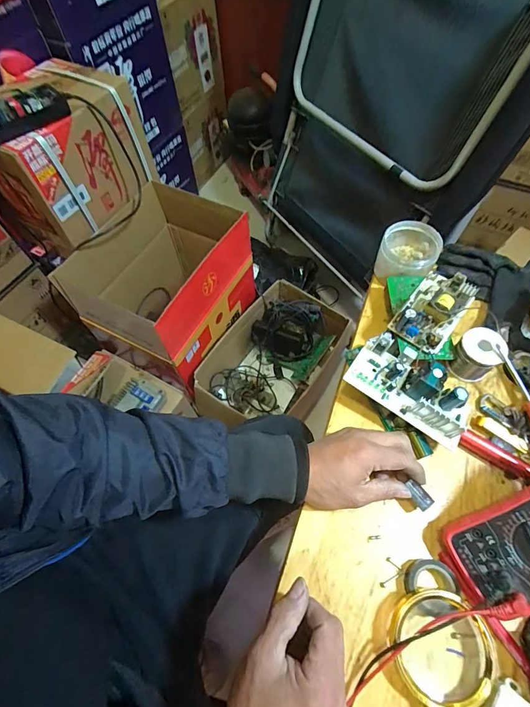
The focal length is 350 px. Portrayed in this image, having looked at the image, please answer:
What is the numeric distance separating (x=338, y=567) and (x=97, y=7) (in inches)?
45.85

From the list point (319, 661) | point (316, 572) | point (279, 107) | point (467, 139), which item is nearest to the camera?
point (319, 661)

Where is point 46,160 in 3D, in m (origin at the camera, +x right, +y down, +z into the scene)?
(-0.407, -0.359, 0.663)

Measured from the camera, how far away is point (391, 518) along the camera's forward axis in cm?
38.9

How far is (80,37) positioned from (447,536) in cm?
114.7

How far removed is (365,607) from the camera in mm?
348

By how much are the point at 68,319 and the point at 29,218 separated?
1.070ft

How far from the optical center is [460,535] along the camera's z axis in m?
0.34

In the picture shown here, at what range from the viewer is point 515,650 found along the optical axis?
1.051ft

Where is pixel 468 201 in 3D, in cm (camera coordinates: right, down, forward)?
(37.3, -27.7, 64.5)

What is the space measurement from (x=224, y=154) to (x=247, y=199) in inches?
7.85

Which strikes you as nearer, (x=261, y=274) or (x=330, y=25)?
(x=330, y=25)

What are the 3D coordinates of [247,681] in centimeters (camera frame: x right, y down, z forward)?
(-1.4, 26.1, 27.4)

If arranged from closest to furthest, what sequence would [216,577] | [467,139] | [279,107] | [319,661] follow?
[319,661] → [216,577] → [467,139] → [279,107]

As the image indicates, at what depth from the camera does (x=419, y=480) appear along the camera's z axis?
375 millimetres

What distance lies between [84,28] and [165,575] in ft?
3.55

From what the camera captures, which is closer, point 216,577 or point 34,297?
point 216,577

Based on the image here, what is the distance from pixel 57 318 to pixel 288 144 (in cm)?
82.6

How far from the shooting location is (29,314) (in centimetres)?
93.3

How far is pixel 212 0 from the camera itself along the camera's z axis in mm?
1096

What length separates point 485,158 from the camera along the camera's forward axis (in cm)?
60.2

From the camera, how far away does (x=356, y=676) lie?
0.32 m
